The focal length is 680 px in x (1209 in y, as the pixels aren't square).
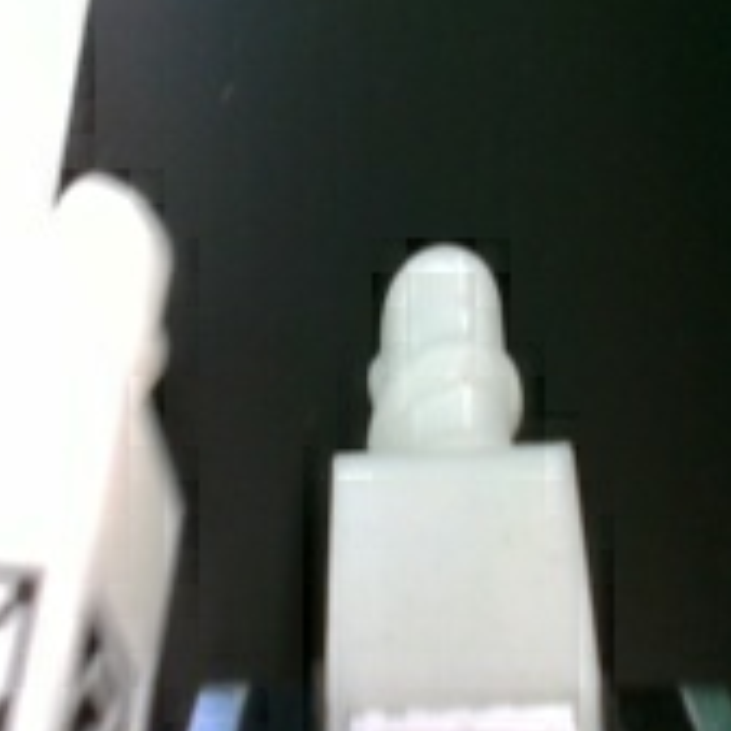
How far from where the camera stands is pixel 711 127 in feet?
0.542

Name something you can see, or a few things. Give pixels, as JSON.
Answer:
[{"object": "white leg", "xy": [452, 542]}]

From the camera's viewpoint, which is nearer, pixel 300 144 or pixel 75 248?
pixel 75 248

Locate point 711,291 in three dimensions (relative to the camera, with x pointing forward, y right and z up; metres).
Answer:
(0.149, 0.078, 0.009)

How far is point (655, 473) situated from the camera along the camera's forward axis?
0.134m

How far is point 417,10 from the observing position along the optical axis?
0.181m

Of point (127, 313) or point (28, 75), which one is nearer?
point (127, 313)

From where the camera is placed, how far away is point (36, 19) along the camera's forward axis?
18.2cm

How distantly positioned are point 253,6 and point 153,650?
0.333ft

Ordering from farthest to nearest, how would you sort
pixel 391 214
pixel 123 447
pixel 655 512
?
pixel 391 214
pixel 655 512
pixel 123 447

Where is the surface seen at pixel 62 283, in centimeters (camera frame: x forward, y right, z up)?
(11.9, -5.0, 0.8)

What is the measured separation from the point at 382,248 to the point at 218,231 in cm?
3.7

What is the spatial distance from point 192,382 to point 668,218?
10.9 centimetres

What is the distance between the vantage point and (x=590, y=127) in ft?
0.545

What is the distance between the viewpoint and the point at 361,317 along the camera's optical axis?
148 millimetres

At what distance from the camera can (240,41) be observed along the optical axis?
0.178 m

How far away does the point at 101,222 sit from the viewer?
127mm
